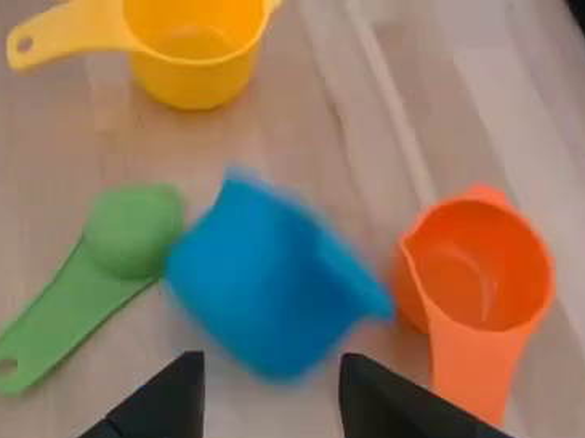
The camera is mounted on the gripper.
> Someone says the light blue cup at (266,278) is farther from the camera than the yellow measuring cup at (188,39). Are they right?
no
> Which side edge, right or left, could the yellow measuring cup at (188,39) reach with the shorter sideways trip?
left
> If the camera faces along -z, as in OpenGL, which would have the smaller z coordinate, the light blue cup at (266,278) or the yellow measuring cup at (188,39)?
the yellow measuring cup
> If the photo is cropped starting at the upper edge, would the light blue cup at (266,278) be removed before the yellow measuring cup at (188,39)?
no
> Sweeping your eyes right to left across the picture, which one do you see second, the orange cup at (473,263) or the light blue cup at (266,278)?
the light blue cup
